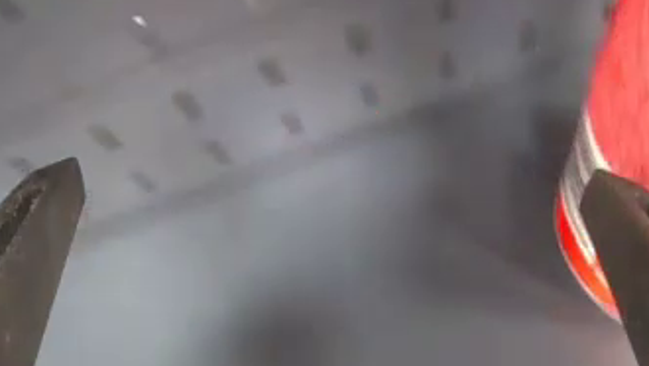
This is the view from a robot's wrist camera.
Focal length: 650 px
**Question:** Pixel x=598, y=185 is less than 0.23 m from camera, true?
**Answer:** yes

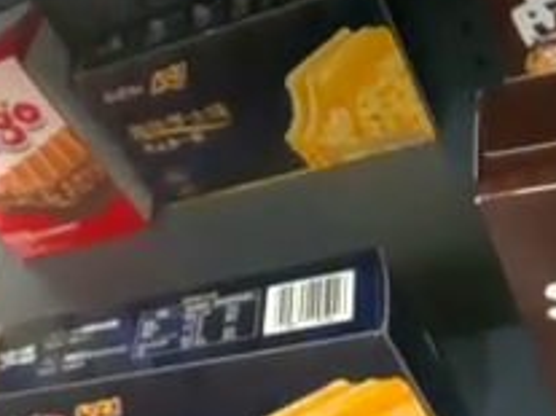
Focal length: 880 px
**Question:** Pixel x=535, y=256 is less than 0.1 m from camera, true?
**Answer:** no

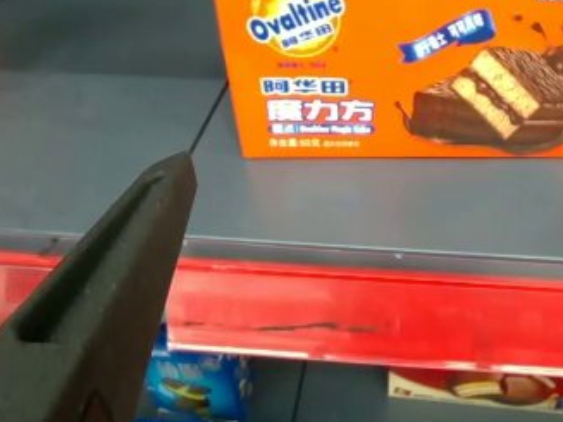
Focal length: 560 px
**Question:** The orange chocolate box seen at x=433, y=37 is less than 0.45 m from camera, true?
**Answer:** yes

